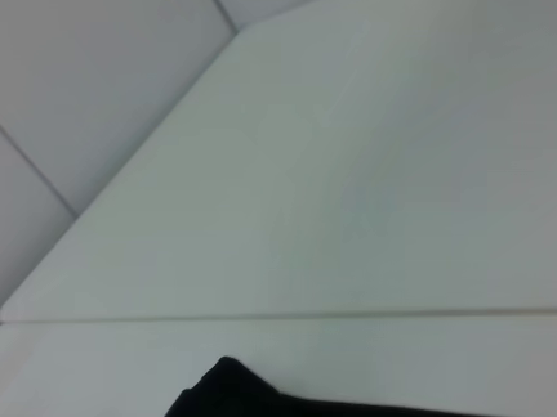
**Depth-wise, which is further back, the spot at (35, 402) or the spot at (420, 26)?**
the spot at (420, 26)

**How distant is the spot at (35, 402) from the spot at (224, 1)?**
approximately 67.5 cm

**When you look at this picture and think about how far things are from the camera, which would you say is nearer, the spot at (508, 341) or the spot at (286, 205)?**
the spot at (508, 341)

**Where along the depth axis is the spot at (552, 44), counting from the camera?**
approximately 63.3 cm

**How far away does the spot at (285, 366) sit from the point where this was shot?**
approximately 49.2 cm

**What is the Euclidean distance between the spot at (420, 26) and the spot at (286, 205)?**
approximately 26.6 cm

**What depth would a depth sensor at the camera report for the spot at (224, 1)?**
approximately 111.8 cm

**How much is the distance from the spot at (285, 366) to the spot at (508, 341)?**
approximately 14.4 cm

